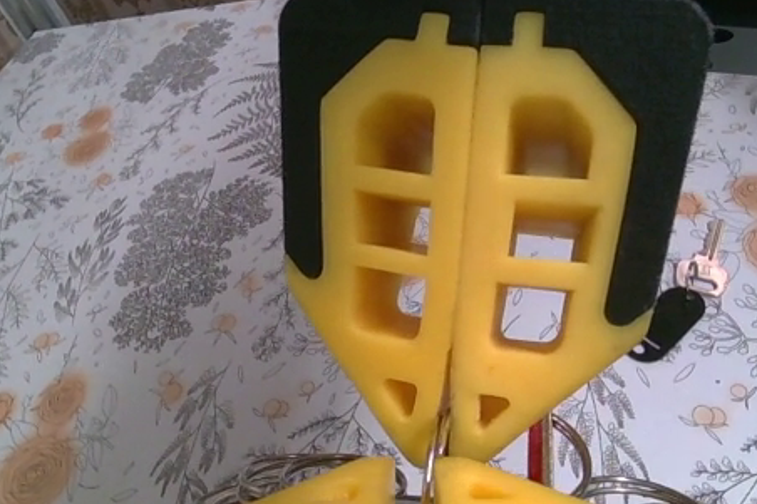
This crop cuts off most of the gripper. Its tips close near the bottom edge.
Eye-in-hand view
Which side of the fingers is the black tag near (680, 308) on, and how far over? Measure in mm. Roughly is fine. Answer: right by 134
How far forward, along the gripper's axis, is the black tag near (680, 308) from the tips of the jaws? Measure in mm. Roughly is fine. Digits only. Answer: 204
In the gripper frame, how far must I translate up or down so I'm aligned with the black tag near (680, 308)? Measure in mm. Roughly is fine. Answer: down by 94
